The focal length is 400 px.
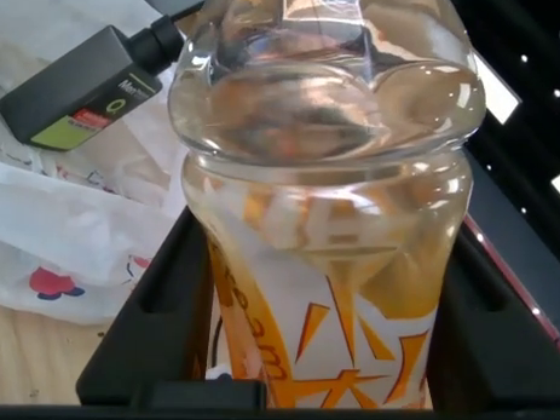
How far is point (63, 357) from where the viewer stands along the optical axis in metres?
0.196

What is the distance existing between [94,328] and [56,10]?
0.234 meters

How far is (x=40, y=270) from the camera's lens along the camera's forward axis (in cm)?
18.5

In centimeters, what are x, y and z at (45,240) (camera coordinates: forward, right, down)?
(18.0, -10.9, 1.4)

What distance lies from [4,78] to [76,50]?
7.4 centimetres

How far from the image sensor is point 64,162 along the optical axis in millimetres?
306

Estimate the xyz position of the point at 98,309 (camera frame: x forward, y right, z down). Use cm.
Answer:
(21.4, -9.9, 5.4)

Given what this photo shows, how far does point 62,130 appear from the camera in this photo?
0.281 meters

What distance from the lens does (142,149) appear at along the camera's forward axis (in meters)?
0.391

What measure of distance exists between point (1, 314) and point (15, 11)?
0.687ft

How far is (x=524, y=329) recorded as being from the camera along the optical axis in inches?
2.92

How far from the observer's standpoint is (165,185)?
399mm

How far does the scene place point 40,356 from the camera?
0.184m

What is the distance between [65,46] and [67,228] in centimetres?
21.4

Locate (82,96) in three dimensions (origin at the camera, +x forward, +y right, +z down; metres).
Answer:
(0.263, -0.134, -0.077)

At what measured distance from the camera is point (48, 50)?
315mm

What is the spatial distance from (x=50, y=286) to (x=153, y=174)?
0.221m

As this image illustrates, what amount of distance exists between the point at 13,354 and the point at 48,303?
27 millimetres
